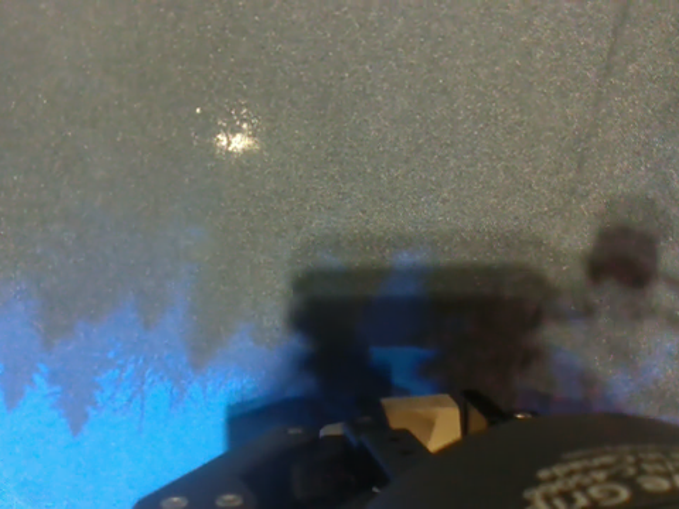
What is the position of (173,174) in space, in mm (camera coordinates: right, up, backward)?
(-60, 29, -229)

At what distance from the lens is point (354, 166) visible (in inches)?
9.25

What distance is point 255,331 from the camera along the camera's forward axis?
236 millimetres

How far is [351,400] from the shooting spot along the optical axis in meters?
0.242

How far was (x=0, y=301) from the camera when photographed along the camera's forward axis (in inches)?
8.91

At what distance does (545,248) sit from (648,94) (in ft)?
0.223

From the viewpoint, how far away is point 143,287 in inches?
9.09

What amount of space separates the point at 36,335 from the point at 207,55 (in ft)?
0.388

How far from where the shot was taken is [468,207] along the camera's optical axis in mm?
240

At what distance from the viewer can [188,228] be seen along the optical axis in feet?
0.758

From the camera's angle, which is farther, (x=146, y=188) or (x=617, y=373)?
(x=617, y=373)

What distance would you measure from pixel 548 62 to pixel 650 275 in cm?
8.9

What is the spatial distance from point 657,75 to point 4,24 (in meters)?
0.235

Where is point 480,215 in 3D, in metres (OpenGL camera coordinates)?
(0.052, 0.014, -0.241)

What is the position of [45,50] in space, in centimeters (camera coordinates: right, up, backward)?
(-10.3, 7.2, -22.1)

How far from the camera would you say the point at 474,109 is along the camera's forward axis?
23.8 centimetres

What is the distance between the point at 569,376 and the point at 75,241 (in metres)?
0.191

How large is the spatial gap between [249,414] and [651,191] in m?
0.172

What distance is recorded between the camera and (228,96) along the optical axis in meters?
0.229

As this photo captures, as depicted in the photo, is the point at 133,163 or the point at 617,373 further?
the point at 617,373
